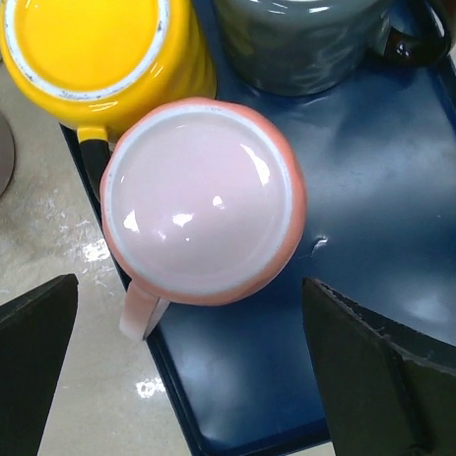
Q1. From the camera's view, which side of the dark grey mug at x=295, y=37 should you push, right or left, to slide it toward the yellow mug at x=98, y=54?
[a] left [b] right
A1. [b]

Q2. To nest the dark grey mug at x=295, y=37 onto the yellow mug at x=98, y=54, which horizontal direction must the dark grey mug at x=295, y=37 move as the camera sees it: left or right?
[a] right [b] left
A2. [b]

